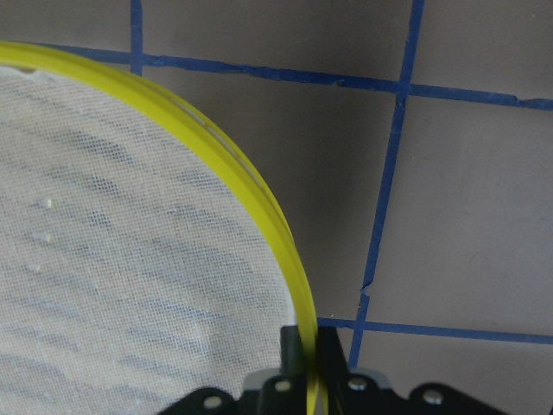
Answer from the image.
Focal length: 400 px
Operator: How far is the spot at (376, 271) from me, looking through this camera, in cm? Number only.
Robot: 40.4
Operator: Answer this for the image: the spot at (415, 262) closer to the camera than the spot at (221, 155)?
Robot: No
Operator: how far the spot at (146, 298) from the spot at (376, 271)
(in cm) Number only.
Robot: 27.7
Operator: nearer the camera? the spot at (459, 156) or the spot at (266, 303)
Robot: spot at (266, 303)
Operator: Quick one: depth of the spot at (490, 209), in cm? Number only.
Robot: 38.9
Operator: What distance separates the spot at (146, 298) from the camera, in cm? Number only.
Robot: 17.7
